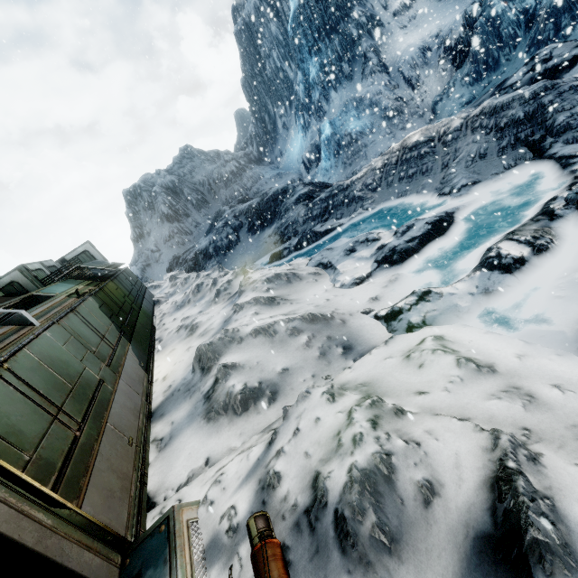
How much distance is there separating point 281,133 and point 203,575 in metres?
45.9

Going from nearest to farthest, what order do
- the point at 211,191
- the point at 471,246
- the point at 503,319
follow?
1. the point at 503,319
2. the point at 471,246
3. the point at 211,191

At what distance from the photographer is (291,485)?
316 centimetres

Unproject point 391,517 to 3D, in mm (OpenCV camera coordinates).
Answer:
(874, 1945, 2465)

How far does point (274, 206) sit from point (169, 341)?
1190cm

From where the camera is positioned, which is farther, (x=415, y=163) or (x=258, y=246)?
(x=258, y=246)

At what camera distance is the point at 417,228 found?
8.24 m

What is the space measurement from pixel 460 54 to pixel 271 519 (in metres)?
27.5

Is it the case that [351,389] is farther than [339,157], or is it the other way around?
[339,157]

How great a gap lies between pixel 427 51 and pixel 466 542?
3054cm

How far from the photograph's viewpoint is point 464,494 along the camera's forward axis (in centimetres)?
240

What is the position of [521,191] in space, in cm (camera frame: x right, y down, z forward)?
(620, -259, 771)

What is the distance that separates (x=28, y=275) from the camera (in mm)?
11336

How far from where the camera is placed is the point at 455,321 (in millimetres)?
5234

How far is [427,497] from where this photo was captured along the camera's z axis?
249 centimetres

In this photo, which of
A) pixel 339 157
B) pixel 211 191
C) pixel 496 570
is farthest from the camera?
pixel 211 191

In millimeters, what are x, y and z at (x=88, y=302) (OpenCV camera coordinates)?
(-5743, 402, 8297)

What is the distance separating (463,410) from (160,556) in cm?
379

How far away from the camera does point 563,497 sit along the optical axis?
2.07 meters

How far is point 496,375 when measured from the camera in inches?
143

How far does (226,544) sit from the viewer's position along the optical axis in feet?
10.4

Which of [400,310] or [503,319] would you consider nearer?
[503,319]

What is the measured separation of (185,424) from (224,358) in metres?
1.49
